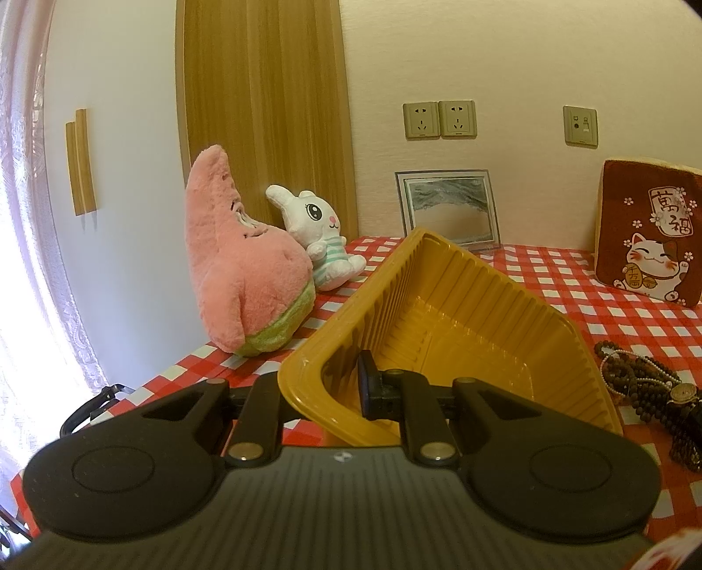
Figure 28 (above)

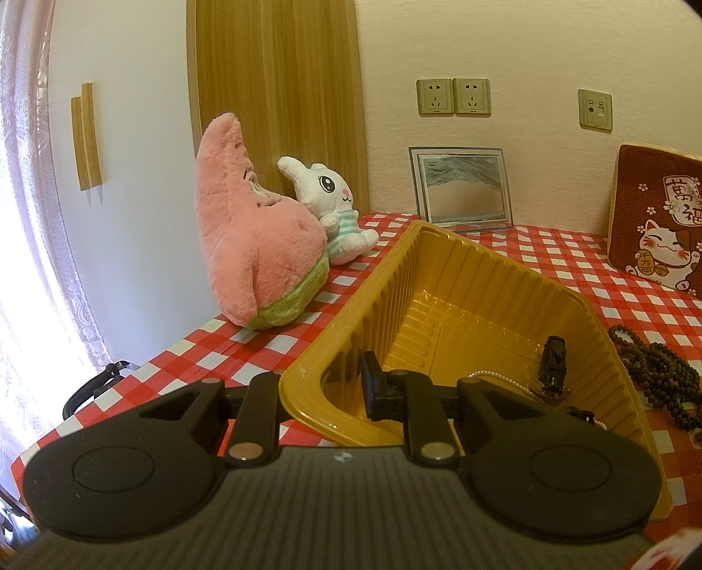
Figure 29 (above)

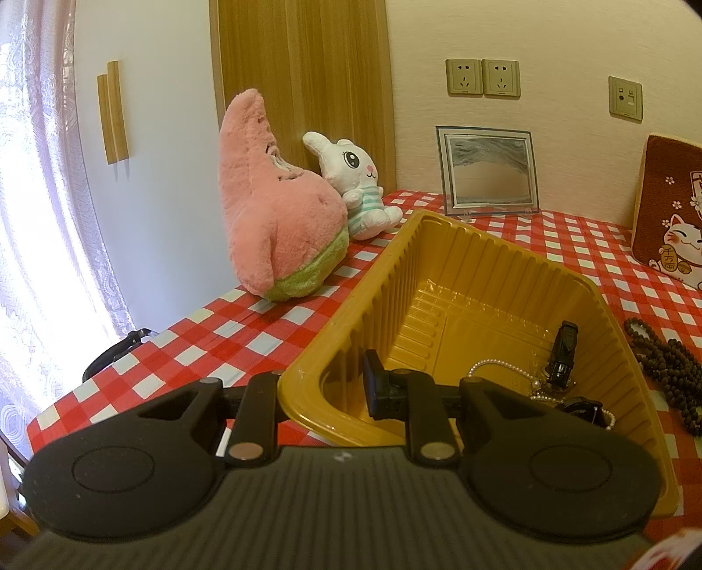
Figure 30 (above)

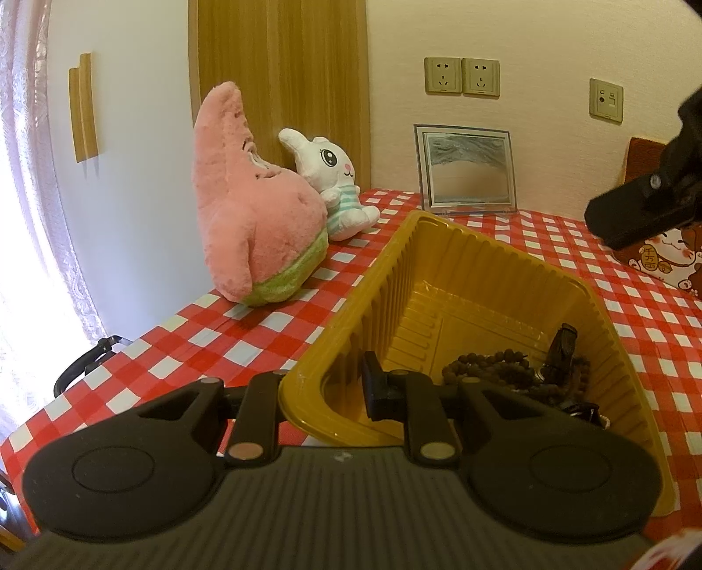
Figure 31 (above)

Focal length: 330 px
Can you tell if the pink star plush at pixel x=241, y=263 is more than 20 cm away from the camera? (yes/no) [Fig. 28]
Yes.

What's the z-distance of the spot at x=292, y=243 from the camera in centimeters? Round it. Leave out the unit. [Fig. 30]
33

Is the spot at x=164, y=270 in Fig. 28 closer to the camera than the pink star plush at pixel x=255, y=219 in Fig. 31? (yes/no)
No.

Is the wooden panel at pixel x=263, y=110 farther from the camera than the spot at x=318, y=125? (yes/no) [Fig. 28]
No.

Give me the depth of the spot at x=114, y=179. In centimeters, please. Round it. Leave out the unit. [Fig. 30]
63

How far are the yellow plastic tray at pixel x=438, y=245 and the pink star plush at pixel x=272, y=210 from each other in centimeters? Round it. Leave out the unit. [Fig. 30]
17

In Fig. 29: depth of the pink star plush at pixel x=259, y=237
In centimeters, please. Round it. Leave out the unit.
31

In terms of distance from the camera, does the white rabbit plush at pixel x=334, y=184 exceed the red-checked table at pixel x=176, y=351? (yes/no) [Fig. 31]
Yes.

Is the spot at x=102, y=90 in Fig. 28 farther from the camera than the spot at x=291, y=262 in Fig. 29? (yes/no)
Yes.

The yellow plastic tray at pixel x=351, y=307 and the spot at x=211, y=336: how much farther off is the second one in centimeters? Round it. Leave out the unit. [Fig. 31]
15

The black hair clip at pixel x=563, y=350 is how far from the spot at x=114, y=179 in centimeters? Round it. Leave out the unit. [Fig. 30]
89

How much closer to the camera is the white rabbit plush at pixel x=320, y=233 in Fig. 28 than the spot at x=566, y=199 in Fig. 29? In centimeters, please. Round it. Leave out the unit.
11

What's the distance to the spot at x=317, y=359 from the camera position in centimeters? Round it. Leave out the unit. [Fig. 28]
12

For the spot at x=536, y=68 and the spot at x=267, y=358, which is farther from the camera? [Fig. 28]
spot at x=536, y=68

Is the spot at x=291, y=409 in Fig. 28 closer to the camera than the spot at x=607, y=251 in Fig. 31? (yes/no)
Yes.

